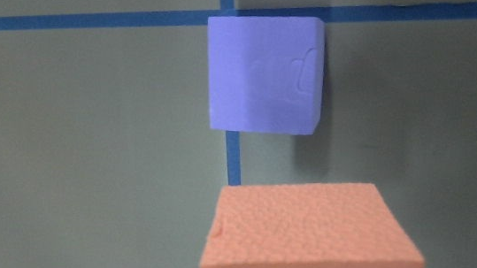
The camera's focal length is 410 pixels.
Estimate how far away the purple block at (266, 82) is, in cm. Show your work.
Real span ≈ 5.9 cm
Opposite edges: (266, 17), (266, 132)
Span in pixels = 132 - 17 = 115 px
Depth = focal length * real span / span in pixels = 410 * 5.9 / 115 = 21.0 cm
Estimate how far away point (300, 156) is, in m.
0.290
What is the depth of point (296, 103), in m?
0.219
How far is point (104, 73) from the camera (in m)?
0.301
